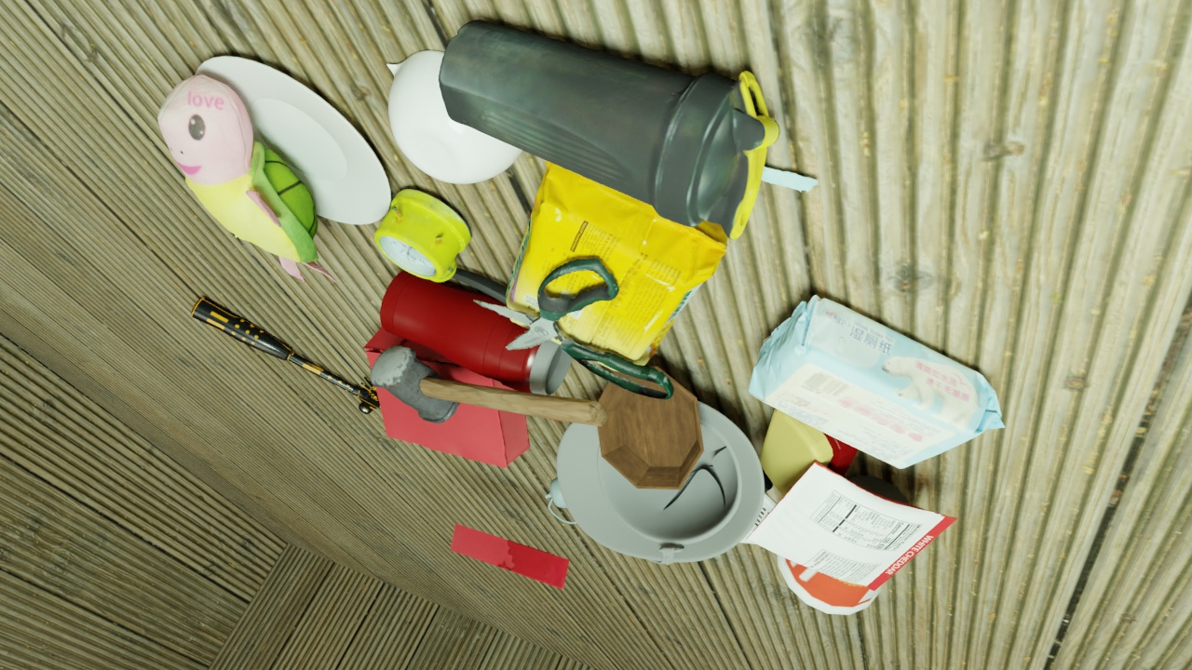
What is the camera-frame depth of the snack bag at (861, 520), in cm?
80.3
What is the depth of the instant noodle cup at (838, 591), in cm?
91.6
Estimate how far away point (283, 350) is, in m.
1.322
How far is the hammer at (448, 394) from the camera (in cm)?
87.0
